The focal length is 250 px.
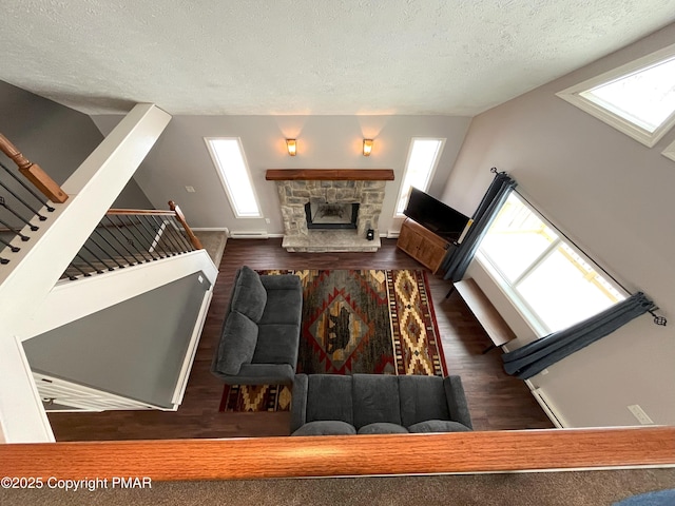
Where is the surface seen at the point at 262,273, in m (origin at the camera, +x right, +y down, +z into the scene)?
(-1.27, 0.35, 4.29)

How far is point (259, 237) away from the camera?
4.91 metres

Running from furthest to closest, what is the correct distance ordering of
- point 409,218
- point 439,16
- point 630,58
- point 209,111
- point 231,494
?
point 409,218, point 209,111, point 630,58, point 439,16, point 231,494

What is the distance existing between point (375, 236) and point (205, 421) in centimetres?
358

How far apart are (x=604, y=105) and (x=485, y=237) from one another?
1825 millimetres

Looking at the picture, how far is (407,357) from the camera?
11.1 ft

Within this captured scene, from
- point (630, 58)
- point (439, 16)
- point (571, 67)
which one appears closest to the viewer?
point (439, 16)

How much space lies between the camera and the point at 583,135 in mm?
2172

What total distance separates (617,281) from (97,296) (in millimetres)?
4070

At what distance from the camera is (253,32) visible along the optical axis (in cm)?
168

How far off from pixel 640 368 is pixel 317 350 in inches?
120

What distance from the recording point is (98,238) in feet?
11.5

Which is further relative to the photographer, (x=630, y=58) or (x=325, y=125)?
(x=325, y=125)

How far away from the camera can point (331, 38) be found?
5.66 ft

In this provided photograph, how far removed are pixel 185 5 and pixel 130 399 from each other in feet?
10.1

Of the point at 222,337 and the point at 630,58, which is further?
the point at 222,337

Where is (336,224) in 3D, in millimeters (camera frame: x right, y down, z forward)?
(-10, -544, 4781)

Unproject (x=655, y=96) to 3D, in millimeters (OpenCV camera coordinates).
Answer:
(2235, -1101, 1790)

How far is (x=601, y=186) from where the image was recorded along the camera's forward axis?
2.09 m

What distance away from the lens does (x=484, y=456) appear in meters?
0.61

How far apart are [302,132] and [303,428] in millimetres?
3541

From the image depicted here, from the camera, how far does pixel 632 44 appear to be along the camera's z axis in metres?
1.75

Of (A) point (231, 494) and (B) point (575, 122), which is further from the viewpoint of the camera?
(B) point (575, 122)
